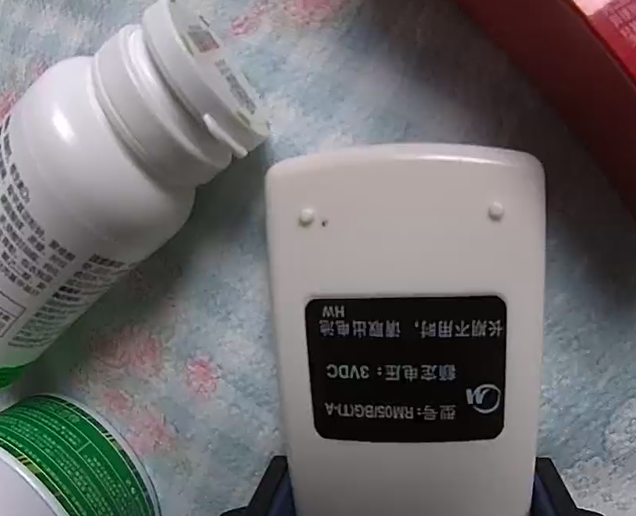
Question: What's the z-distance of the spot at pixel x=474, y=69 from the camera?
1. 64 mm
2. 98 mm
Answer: 2

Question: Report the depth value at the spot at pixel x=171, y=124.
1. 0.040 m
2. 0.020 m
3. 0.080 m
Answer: 3

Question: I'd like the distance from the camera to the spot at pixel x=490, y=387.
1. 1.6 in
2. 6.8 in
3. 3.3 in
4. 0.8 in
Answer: 3

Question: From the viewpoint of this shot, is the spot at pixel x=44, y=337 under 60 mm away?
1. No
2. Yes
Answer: 1

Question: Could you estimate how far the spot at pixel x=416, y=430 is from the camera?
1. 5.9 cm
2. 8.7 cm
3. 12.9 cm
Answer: 2

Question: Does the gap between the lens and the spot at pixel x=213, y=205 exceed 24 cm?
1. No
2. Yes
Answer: 1

